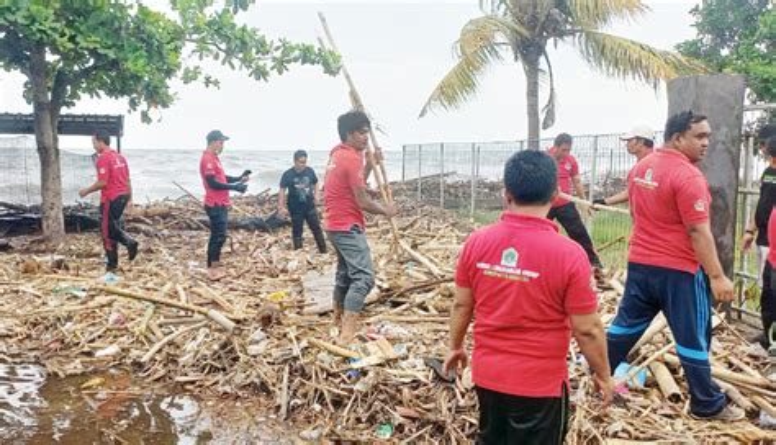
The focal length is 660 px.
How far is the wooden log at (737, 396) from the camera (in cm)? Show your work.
Endpoints: (713, 377), (750, 411)
Actual span ≈ 34.5 cm
Span in the image = sqrt((750 - 713)^2 + (411 - 377)^2) = 50 px
Distance = focal length * actual span / span in the image = 660 * 34.5 / 50 = 455.4 cm
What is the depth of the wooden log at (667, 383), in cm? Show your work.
Endpoints: (653, 361), (677, 400)
Actual span ≈ 32.7 cm
Span in the image = sqrt((677 - 653)^2 + (400 - 361)^2) = 46 px
Distance = focal length * actual span / span in the image = 660 * 32.7 / 46 = 469.2 cm
